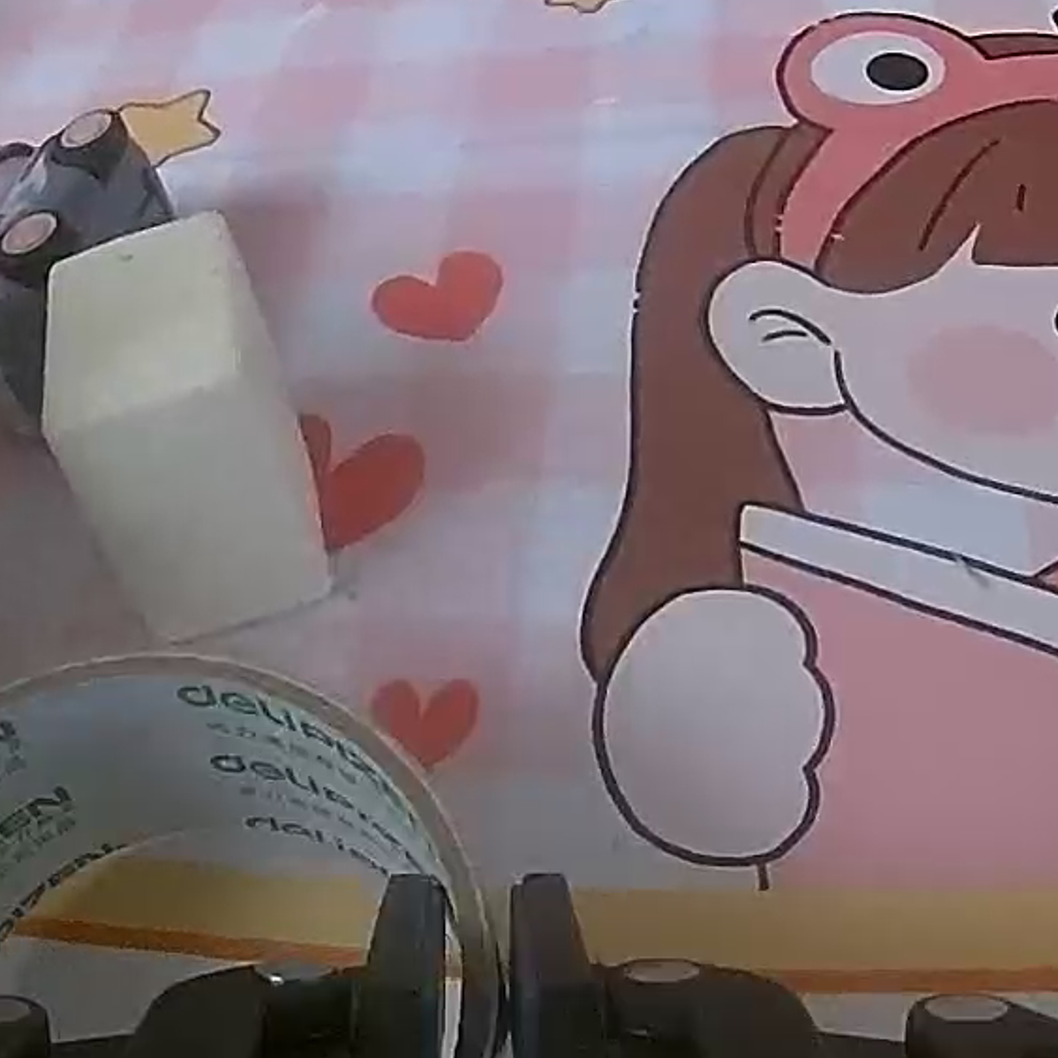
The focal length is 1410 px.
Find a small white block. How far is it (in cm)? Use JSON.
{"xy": [171, 433], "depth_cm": 19.1}
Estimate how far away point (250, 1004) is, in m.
0.093
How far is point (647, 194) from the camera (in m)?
0.272
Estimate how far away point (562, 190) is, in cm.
27.7
